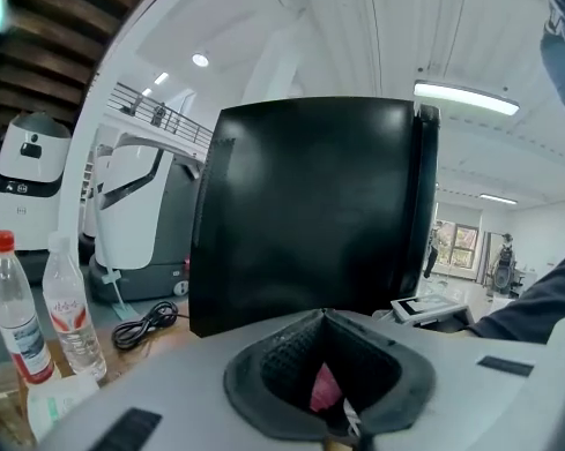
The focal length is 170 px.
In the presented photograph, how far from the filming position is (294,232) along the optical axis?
243 millimetres

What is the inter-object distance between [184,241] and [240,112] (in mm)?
1256

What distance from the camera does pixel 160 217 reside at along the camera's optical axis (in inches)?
44.41

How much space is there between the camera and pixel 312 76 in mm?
1692

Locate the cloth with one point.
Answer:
(325,388)

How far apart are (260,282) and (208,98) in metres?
7.645

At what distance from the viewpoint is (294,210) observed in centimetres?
24.3

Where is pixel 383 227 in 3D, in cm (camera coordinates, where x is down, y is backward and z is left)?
(0.3, -19.0, -12.2)

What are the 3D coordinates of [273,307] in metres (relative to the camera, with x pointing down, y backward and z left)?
(0.127, -0.260, 0.017)

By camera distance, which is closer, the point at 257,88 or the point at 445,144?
the point at 257,88

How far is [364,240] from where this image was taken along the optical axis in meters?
0.200

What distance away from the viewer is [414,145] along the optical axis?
6.67 inches

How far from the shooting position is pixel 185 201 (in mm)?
1264

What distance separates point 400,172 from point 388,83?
8.147ft

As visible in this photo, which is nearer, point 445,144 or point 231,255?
point 231,255

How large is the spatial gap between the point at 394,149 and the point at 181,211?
139.1cm

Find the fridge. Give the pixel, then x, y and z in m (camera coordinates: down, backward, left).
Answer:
(318, 212), at (-0.017, -0.227, -0.047)

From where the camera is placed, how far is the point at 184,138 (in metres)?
5.800

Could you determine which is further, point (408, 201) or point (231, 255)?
point (231, 255)
